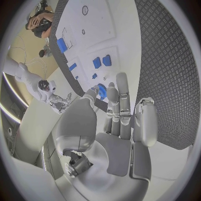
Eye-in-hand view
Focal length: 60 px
Question: Tell me the distance between the camera and the gear at [102, 91].
Options: 116 millimeters | 225 millimeters
Answer: 225 millimeters

Question: Taking depth into account, what's the distance between pixel [106, 61] and the gear at [102, 91]?
Options: 203 millimeters | 368 millimeters | 112 millimeters | 62 millimeters
Answer: 112 millimeters

Question: How far from the camera would you say pixel [137, 63] is?
Options: 45 millimeters | 21 millimeters | 204 millimeters | 96 millimeters
Answer: 96 millimeters

Question: i need the depth for pixel [147, 57]
Options: 78 millimeters | 122 millimeters
Answer: 78 millimeters

Question: Find the depth of pixel [140, 53].
Options: 160 millimeters | 81 millimeters
Answer: 81 millimeters

Question: Range to pixel [106, 61]?
Options: 52 millimeters | 188 millimeters | 80 millimeters | 123 millimeters
Answer: 123 millimeters

Question: Of the two, pixel [136, 74] and pixel [58, 61], which one is farther back?
Options: pixel [136, 74] | pixel [58, 61]
Answer: pixel [58, 61]

